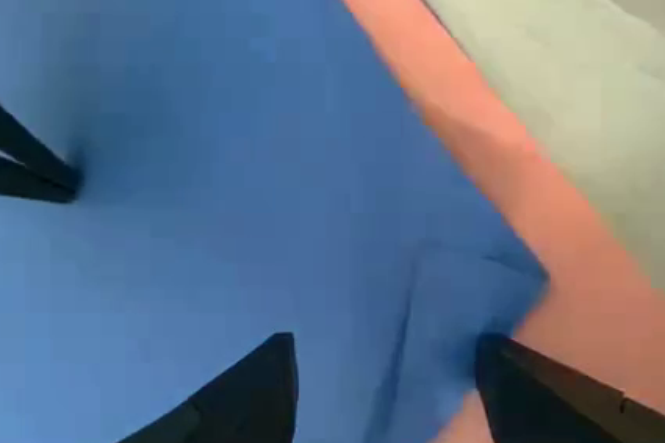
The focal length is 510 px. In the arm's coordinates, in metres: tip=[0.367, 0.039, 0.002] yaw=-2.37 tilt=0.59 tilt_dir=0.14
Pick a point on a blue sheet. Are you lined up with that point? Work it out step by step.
Blue sheet: pixel (279, 212)
Going straight down, the gripper lands at: (415, 352)
Offset right in the image ≈ -0.037 m
Offset up in the image ≈ 0.033 m
Image right, in the arm's axes = (cos(yaw), sin(yaw)) = (cos(-2.37), sin(-2.37)) = (-0.717, -0.697)
Image up, in the arm's axes = (-sin(yaw), cos(yaw)) = (0.697, -0.717)
Move = offset right · image right + offset up · image up = -0.037 · (-0.717, -0.697) + 0.033 · (0.697, -0.717) = (0.050, 0.002) m
Goal = tip + move = (0.367, 0.039) + (0.050, 0.002) = (0.417, 0.041) m
Length of the move = √(0.050² + 0.002²) = 0.050 m
Lined up (within 0.02 m)? 0.050 ≥ 0.02, so no
